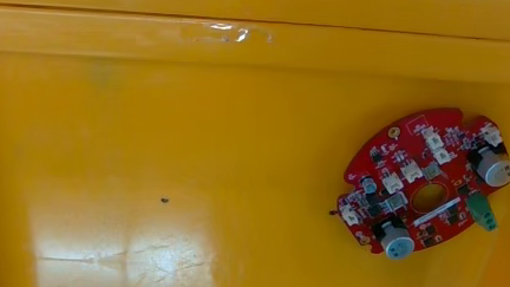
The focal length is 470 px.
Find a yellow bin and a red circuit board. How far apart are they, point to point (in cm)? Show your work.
Yellow bin: pixel (217, 168), depth: about 24.9 cm
Red circuit board: pixel (392, 152), depth: about 23.2 cm
Difference across the image: about 8.9 cm
Depth difference = 24.9 - 23.2 = 1.7 cm
Distance = sqrt(difference across the image^2 + depth difference^2) = sqrt(8.9^2 + 1.7^2) = 9.1 cm
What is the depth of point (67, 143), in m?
0.24
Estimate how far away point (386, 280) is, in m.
0.28
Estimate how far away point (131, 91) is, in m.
0.23
